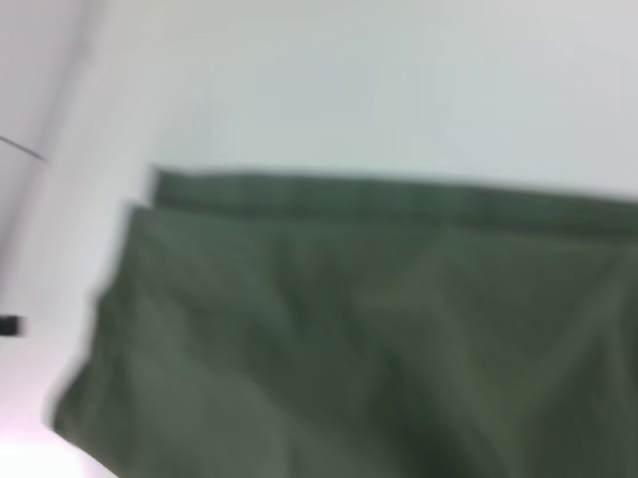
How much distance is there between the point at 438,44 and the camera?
1.321 ft

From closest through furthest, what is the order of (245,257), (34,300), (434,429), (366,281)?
(434,429), (366,281), (245,257), (34,300)

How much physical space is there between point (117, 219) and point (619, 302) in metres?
0.492

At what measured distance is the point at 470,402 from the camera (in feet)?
1.021

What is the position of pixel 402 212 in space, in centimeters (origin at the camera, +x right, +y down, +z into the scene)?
(4.9, -1.8, 38.1)

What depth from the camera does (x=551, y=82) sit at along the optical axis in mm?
339

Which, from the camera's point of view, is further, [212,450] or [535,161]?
[212,450]

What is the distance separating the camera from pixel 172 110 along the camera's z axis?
61.3 centimetres

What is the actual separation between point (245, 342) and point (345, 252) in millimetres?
103

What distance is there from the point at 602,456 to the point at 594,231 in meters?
0.105

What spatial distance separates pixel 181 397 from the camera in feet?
1.496

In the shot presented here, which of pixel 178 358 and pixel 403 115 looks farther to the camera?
pixel 178 358

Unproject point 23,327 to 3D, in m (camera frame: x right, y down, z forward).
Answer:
(-0.340, 0.097, 0.688)

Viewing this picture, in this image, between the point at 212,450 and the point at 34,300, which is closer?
the point at 212,450

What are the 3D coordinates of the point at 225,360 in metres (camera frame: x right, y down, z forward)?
(-0.072, 0.087, 0.439)

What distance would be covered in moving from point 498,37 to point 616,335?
0.194m

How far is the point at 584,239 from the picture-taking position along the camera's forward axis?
0.986 feet

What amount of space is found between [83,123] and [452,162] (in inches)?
21.36

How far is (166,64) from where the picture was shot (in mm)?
649

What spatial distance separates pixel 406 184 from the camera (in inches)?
15.22

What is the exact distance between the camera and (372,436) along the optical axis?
0.344 metres

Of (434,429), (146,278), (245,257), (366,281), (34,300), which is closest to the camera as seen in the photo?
(434,429)

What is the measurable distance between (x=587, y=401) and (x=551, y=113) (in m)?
0.154
